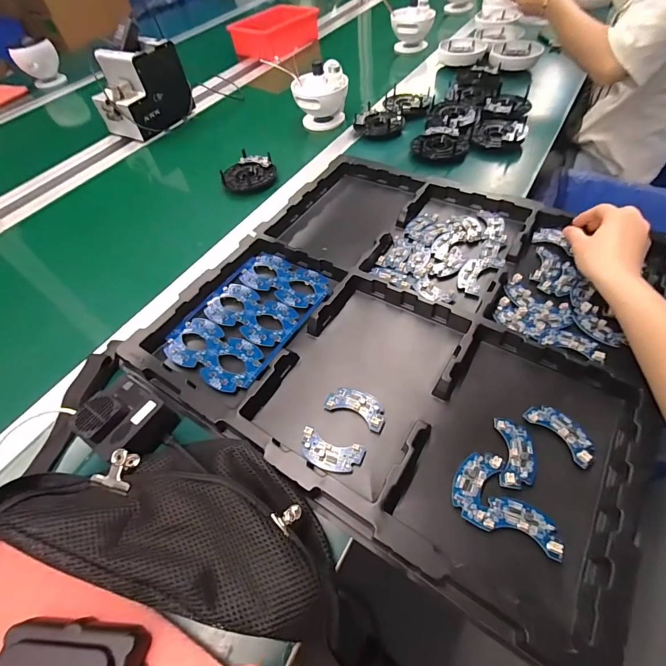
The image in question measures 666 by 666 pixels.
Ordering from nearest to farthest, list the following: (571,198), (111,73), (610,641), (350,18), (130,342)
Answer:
1. (610,641)
2. (130,342)
3. (111,73)
4. (571,198)
5. (350,18)

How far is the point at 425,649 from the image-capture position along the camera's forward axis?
0.84 meters

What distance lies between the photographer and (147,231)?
3.105ft

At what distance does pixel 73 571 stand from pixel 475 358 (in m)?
0.41

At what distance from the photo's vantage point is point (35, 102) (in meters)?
1.13

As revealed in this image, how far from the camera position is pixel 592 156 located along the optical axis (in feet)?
3.01

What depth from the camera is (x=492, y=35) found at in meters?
0.96

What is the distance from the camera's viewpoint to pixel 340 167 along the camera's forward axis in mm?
644

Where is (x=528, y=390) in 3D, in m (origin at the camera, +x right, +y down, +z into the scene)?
(0.206, 0.060, 0.382)

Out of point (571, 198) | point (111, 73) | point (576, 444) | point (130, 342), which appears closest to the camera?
point (576, 444)

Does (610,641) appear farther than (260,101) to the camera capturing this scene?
No

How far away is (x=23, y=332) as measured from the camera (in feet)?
2.86

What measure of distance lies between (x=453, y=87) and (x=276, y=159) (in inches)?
19.57

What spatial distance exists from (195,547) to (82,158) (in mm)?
911

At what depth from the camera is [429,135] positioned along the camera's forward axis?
0.68 m

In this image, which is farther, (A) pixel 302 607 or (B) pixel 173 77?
(B) pixel 173 77

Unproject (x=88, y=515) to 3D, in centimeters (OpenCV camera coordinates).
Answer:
(-20.1, 15.0, 29.8)

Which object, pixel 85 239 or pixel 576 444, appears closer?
pixel 576 444

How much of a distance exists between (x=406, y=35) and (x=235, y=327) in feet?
3.34

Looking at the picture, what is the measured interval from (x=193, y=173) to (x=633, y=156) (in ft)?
3.59

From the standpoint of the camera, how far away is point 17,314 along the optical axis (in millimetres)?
833

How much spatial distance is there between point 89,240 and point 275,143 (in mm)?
550

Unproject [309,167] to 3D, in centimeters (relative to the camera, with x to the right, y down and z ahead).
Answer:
(-4.6, -32.2, 70.6)
